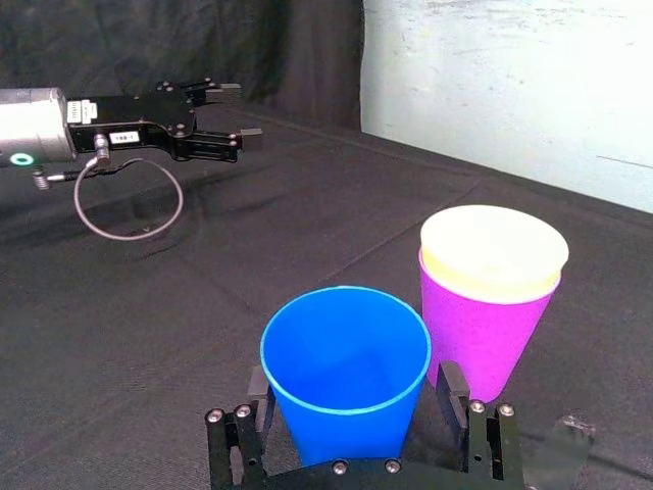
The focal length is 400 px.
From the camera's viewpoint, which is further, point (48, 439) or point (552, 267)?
point (48, 439)

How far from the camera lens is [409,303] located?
0.951 ft

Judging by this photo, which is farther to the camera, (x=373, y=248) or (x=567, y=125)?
(x=567, y=125)

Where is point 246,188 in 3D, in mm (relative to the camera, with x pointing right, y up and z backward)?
(-97, 73, -465)

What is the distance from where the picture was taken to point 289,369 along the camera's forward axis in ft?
0.58

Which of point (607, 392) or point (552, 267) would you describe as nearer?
point (552, 267)

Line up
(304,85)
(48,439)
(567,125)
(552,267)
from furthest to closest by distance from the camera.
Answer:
1. (304,85)
2. (567,125)
3. (48,439)
4. (552,267)

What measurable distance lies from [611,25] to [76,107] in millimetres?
661

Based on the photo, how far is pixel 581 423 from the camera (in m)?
0.20

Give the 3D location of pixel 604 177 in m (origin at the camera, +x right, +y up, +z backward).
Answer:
(0.430, 0.117, -0.624)

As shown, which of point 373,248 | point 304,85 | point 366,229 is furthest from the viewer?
point 304,85

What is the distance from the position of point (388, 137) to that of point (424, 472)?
0.90 m

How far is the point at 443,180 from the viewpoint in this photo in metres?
0.46

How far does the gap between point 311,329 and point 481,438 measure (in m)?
0.08

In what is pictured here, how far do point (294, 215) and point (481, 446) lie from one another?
0.975ft

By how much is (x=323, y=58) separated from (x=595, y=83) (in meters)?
0.49

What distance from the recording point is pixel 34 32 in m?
0.60

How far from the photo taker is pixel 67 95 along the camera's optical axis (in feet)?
2.15

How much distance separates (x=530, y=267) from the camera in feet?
0.54

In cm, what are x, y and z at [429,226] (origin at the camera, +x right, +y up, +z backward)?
(4.7, 1.2, -19.1)

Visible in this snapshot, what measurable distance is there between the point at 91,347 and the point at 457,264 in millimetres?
240

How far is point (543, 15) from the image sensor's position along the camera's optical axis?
60.4cm

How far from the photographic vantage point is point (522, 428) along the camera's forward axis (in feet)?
0.67
